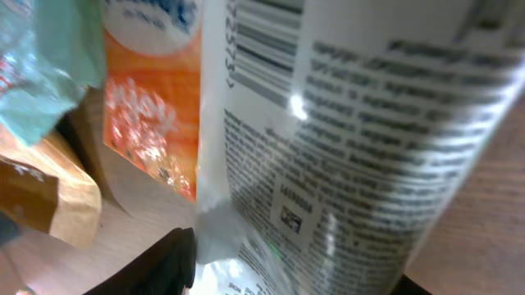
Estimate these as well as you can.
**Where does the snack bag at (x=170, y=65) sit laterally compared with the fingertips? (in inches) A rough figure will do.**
left: 1 in

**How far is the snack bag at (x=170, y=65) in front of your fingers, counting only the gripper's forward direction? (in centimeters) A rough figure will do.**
approx. 1 cm

